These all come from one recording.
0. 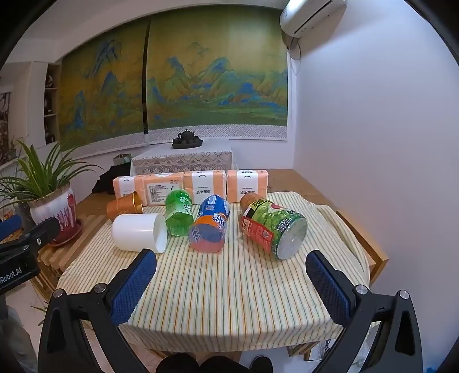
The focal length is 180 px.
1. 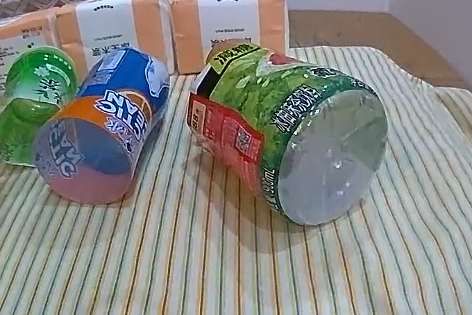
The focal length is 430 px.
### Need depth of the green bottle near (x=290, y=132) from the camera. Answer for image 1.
roughly 7 in

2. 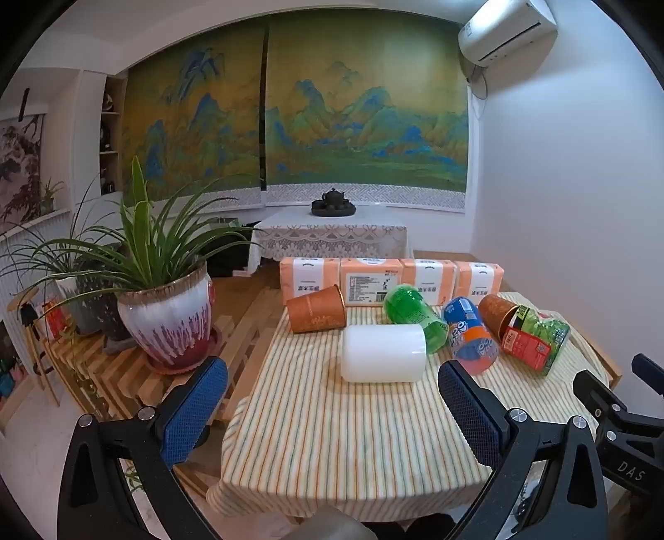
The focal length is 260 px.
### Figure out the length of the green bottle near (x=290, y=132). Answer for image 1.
roughly 5 in

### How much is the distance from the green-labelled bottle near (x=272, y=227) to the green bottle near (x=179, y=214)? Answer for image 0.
roughly 7 in

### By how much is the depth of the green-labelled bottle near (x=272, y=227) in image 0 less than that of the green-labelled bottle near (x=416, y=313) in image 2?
3 in

